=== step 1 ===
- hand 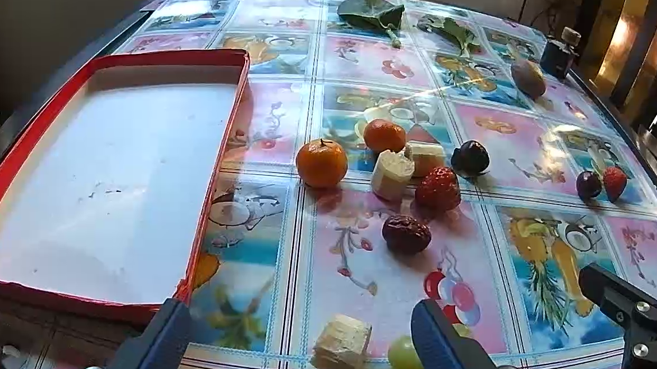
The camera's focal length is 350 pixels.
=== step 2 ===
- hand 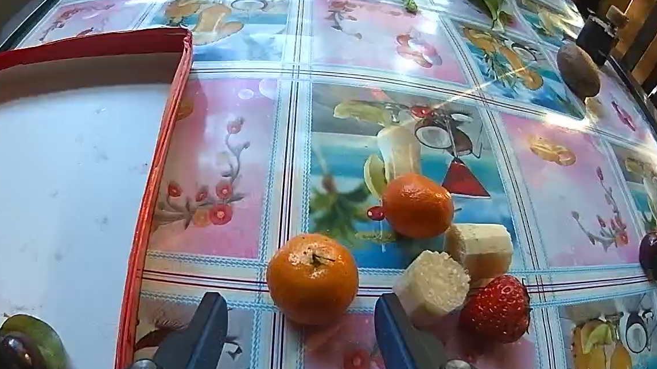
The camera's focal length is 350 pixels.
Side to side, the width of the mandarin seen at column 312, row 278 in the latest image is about 1.4 inches.
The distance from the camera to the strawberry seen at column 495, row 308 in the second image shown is 5.1 inches.
